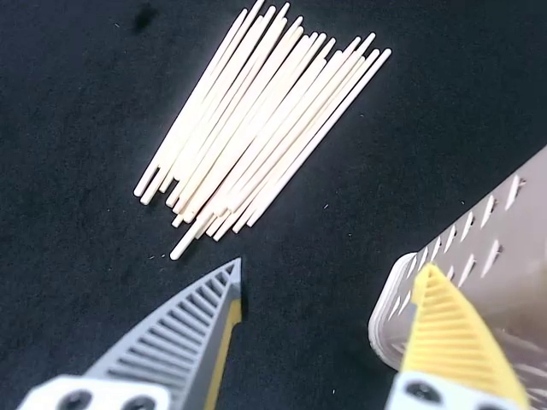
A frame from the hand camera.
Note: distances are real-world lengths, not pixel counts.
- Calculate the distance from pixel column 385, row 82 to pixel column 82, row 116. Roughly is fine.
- 9 in
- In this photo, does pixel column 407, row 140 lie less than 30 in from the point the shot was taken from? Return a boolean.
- true
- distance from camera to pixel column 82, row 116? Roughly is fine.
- 12 in
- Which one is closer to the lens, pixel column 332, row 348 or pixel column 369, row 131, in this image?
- pixel column 332, row 348
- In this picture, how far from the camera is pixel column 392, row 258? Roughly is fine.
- 10 in
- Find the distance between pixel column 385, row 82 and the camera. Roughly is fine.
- 12 in
